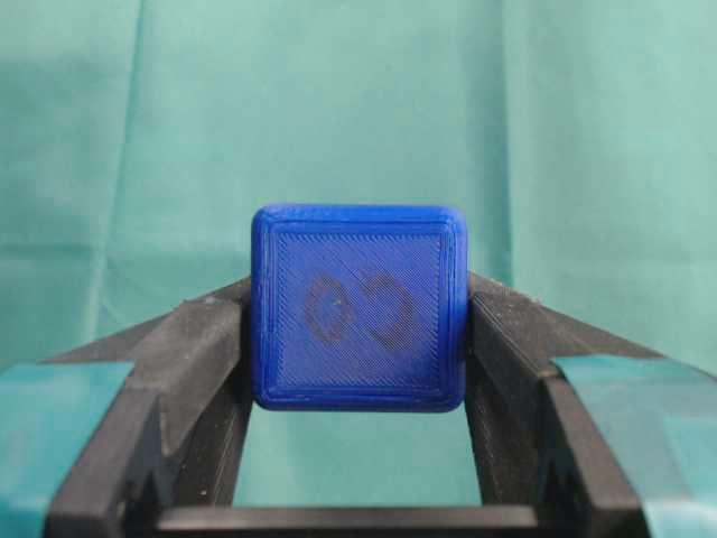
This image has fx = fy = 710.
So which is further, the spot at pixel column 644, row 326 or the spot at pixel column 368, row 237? The spot at pixel column 644, row 326.
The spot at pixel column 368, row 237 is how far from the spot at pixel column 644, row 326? 32.9 cm.
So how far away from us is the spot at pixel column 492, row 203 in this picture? 43.6 cm.
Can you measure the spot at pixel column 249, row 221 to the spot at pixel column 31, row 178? 13.7 cm.
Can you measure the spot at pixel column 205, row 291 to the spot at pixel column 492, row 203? 18.1 cm.
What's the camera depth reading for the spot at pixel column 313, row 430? 40.0 cm.
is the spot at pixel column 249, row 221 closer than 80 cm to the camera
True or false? True.
